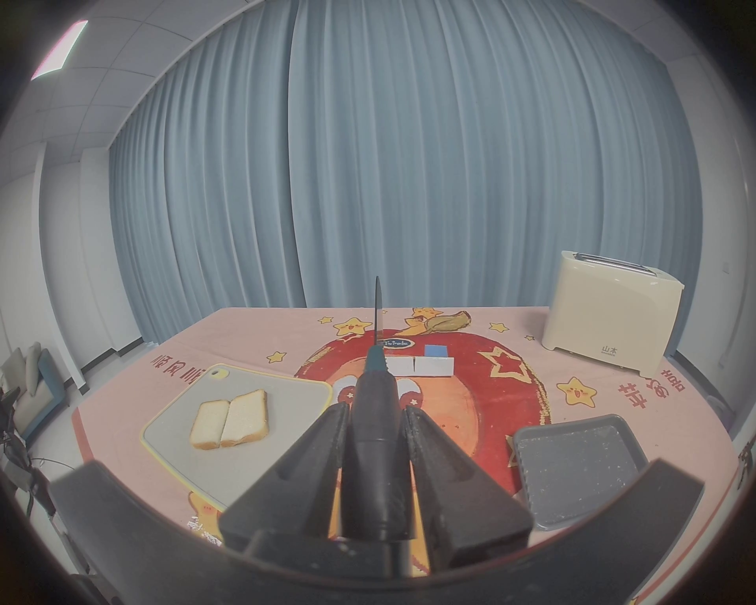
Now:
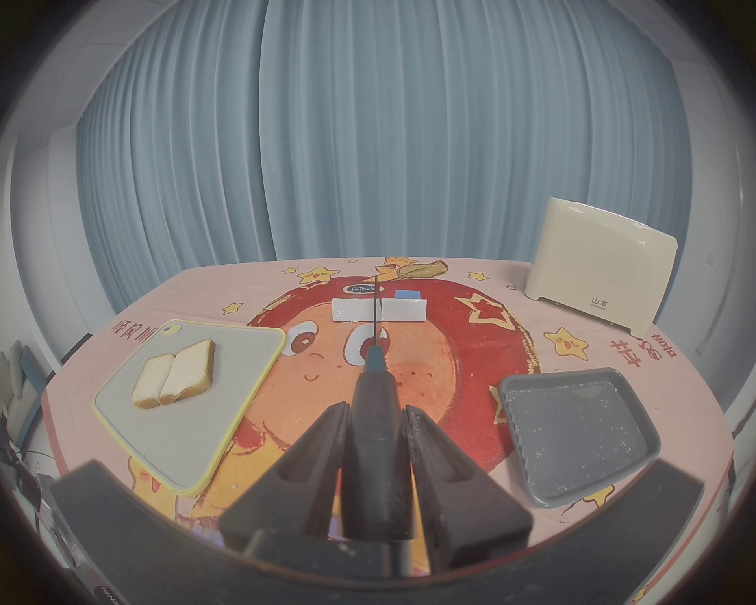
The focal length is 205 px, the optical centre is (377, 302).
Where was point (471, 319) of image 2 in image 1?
[493, 374]
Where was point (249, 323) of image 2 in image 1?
[296, 374]
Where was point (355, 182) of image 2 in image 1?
[380, 228]
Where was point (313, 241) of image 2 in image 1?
[340, 286]
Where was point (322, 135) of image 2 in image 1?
[348, 184]
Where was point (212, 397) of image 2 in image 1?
[269, 443]
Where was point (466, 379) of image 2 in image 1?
[487, 430]
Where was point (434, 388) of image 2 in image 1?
[460, 438]
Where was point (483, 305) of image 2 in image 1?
[503, 359]
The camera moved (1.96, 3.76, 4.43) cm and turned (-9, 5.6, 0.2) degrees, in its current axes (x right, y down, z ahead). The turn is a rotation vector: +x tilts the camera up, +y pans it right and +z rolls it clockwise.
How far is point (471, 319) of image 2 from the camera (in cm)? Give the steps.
Same point in image 1: (493, 374)
Lens distortion: too large to triangulate
Depth ≈ 24.7 cm
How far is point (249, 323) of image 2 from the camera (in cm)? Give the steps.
Same point in image 1: (296, 374)
Lens distortion: too large to triangulate
Depth ≈ 25.4 cm
